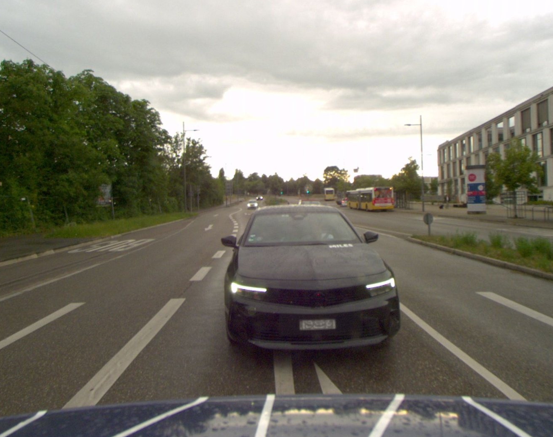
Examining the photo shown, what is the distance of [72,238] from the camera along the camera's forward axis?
57.7ft

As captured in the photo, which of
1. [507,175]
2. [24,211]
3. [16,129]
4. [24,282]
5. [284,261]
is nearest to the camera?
[284,261]

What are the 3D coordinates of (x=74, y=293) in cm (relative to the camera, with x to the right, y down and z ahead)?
(-401, 146, 757)

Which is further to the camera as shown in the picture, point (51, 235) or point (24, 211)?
point (24, 211)

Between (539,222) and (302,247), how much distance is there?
2274 centimetres

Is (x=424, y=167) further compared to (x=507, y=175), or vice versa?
(x=424, y=167)

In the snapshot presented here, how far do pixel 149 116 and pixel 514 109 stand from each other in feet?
175

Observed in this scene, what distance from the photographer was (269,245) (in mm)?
5850

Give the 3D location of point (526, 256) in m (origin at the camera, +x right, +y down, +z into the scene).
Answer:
(5.63, 0.83, 8.73)

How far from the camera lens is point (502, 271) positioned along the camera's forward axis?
27.4 feet

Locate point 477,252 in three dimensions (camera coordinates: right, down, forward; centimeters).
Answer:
(555, 92, 1067)

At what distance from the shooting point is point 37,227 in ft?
71.3

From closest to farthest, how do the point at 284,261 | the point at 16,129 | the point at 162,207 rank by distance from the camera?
the point at 284,261 < the point at 16,129 < the point at 162,207

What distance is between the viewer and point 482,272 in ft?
27.8

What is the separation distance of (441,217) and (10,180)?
31.1 metres

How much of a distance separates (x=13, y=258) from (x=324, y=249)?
10984mm

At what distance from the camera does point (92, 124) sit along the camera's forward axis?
3116 centimetres

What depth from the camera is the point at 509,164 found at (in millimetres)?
25661

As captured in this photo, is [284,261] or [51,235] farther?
[51,235]

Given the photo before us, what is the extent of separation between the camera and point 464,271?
334 inches

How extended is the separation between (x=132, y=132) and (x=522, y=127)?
53.8m

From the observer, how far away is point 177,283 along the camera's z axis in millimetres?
7936

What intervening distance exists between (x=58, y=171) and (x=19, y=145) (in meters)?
2.74
